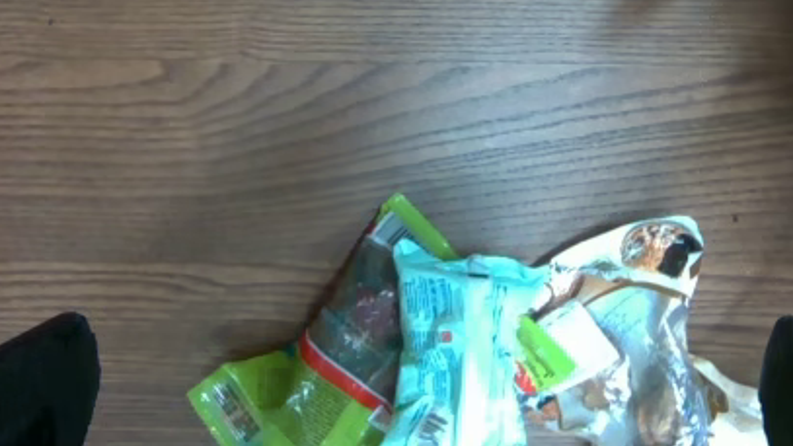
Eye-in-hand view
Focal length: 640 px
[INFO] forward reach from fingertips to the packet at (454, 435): 0.15 meters
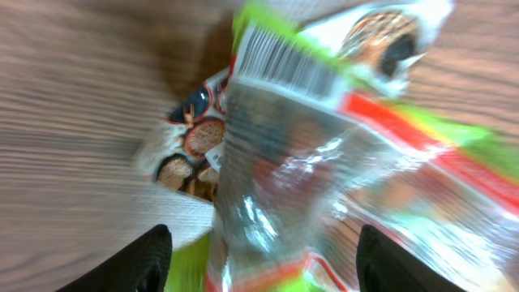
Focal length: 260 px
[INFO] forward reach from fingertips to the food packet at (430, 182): 0.10 meters
